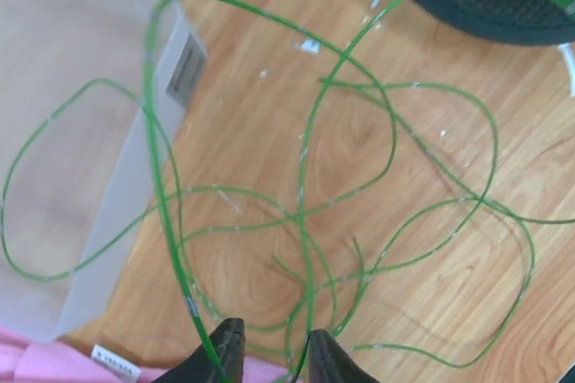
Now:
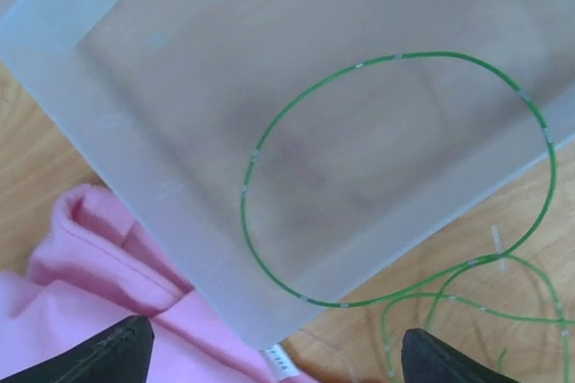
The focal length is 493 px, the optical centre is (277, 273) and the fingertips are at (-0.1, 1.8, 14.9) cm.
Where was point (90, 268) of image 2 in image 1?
out of view
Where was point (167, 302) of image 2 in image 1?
[15, 362]
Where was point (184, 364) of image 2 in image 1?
out of view
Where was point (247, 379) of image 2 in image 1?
out of view
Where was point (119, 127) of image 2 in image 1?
out of view
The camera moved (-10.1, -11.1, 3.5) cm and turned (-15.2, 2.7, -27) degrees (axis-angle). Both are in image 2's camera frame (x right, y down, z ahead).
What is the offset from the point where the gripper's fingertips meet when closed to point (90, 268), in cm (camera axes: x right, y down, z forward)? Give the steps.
In image 1: out of view, so can't triangulate
Depth by eye ≈ 23.1 cm
Right of the camera = (x − centre x) × depth / focal length = (90 − 277) × 23.1 / 493 = -8.8 cm
Down from the camera = (y − centre y) × depth / focal length = (268 − 273) × 23.1 / 493 = -0.2 cm
From the fingertips = (right, down, depth) − fingertips = (-8.8, -0.2, 23.1) − (-0.1, 1.8, 14.9) = (-8.7, -2.0, 8.2) cm
Between the fingers? no
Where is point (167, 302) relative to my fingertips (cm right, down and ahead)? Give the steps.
In image 1: (15, 362)
Lens distortion: small
With the camera's turn undone = (15, 362) rotated by (15.2, -2.7, 27) degrees = (-2, 95)
Parallax in y = 95 − 302 = -207 px
Pixels from centre = 95 − 273 = -178 px
Depth = (focal length × move down − pixels from centre × move ahead) / parallax = (493 × (-11.1) − (-178) × 3.5) / (-207) = (-5472.3 − (-623)) / (-207) = -4849.3 / (-207) = 23.4 cm
Right of the camera = (x − centre x) × depth / focal length = (167 − 277) × 23.4 / 493 = -5.2 cm
Down from the camera = (y − centre y) × depth / focal length = (302 − 273) × 23.4 / 493 = 1.4 cm
From the fingertips = (right, down, depth) − fingertips = (-5.2, 1.4, 23.4) − (-0.1, 1.8, 14.9) = (-5.1, -0.4, 8.5) cm
Between the fingers? no
